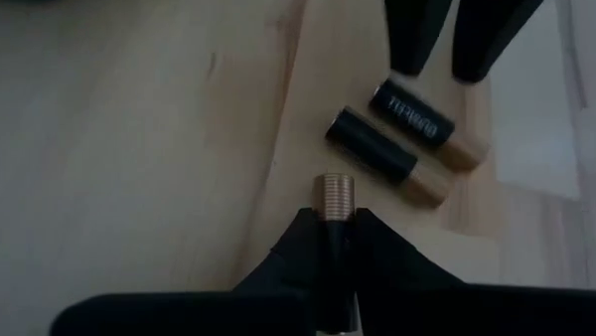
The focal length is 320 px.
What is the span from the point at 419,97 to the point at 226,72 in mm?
84

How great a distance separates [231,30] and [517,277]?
0.496 feet

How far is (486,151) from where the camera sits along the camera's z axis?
0.437 ft

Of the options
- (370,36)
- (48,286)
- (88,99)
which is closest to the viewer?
(48,286)

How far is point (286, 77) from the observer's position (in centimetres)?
13.4

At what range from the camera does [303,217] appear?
9.8cm

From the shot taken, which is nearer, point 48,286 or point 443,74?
point 48,286

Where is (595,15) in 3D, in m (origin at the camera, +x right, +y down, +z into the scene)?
(0.172, -0.088, 0.185)

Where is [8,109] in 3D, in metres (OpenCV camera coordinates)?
(-0.099, -0.020, 0.110)

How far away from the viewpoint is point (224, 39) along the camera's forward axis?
0.444ft

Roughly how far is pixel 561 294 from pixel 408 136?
0.104 metres

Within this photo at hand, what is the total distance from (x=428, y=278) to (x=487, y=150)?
0.096 metres

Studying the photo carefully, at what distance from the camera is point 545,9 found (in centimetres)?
17.9

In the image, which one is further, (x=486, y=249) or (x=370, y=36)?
(x=370, y=36)

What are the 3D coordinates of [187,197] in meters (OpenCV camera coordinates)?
(-0.038, 0.010, 0.111)

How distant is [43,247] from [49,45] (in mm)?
75

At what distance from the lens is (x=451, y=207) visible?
12.7 cm

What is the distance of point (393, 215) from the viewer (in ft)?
0.400

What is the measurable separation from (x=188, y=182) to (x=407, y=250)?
0.247 ft

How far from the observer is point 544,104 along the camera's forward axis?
0.155 metres

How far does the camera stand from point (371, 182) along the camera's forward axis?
4.91 inches

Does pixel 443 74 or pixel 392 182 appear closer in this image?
pixel 392 182

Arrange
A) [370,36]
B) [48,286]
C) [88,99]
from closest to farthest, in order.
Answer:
[48,286] < [88,99] < [370,36]
